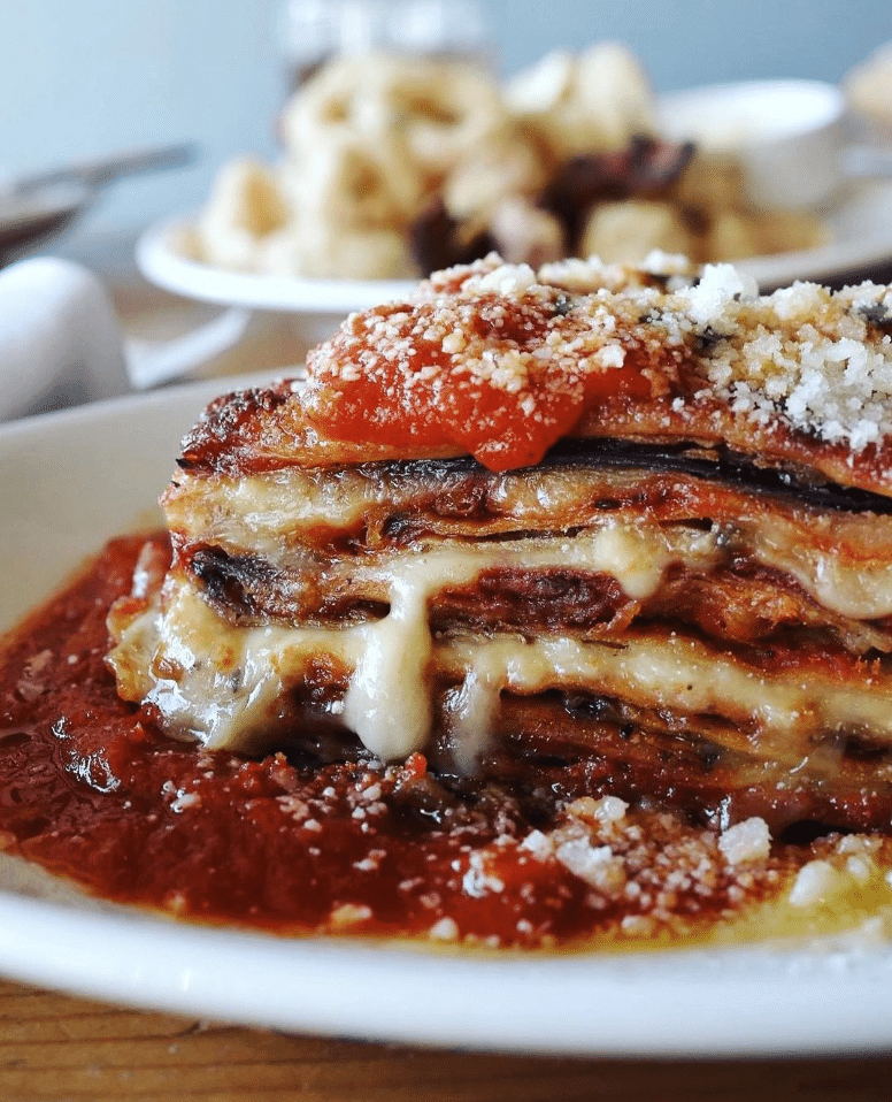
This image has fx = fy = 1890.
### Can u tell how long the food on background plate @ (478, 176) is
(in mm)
180 mm.

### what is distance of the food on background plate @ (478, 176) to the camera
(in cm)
54.7 cm.

